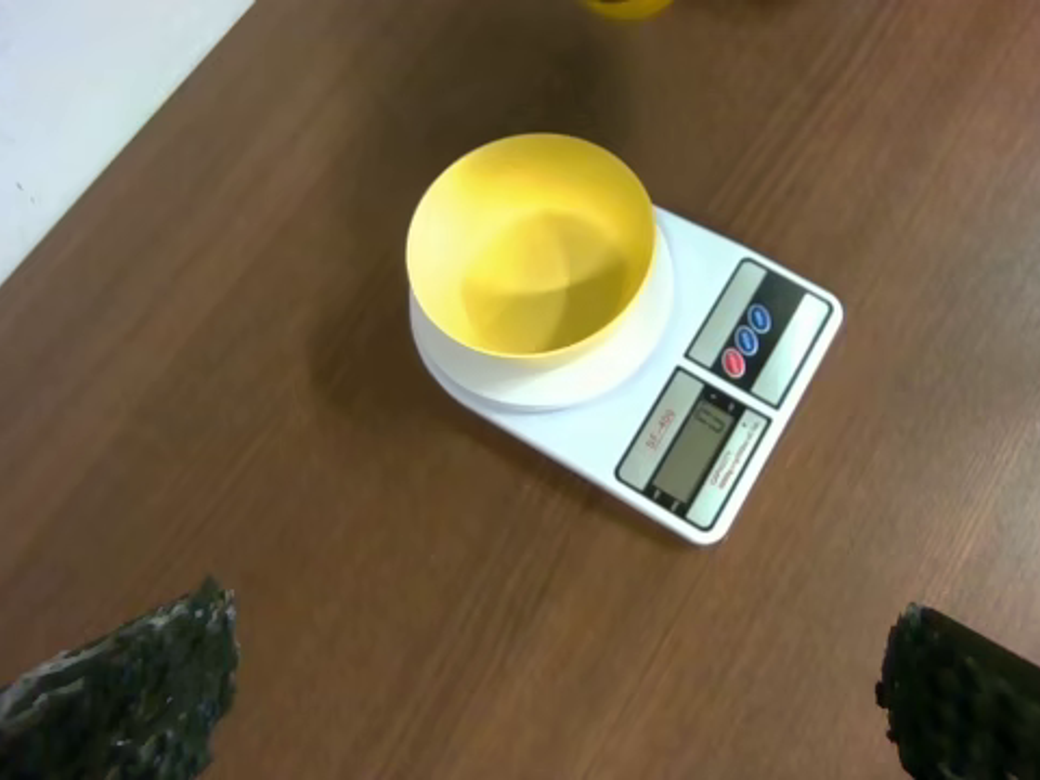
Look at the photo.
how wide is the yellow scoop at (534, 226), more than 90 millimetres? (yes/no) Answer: yes
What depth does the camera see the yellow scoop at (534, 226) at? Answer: 380 millimetres
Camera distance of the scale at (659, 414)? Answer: 361 millimetres
